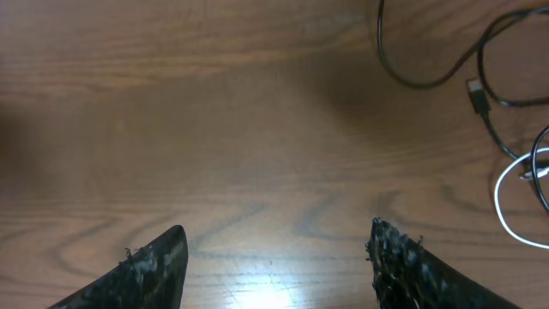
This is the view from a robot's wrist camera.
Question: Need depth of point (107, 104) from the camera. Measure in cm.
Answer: Estimated at 38.4 cm.

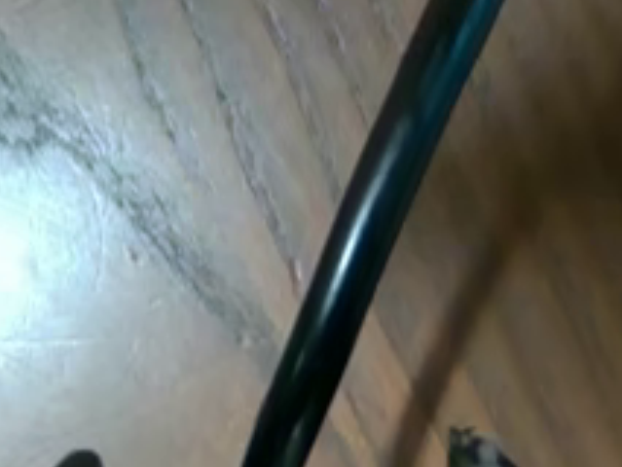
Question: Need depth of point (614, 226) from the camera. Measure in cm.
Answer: Estimated at 13.3 cm.

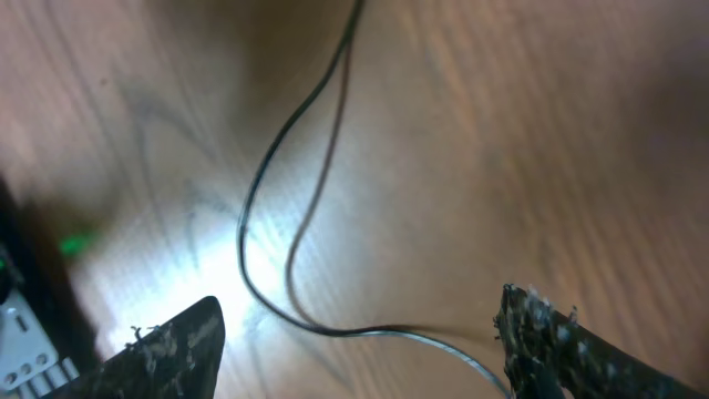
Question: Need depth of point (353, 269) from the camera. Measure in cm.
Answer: Estimated at 29.1 cm.

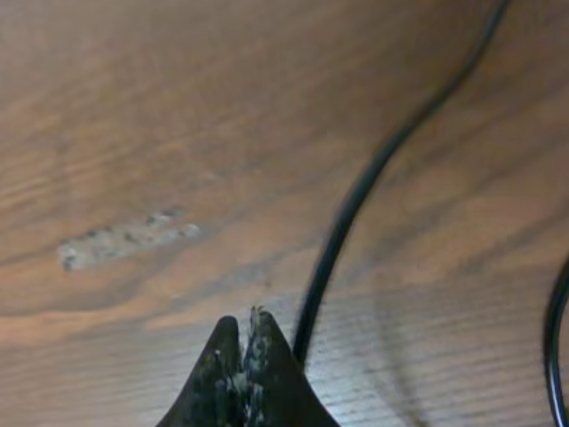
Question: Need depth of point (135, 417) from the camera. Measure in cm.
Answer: Estimated at 22.1 cm.

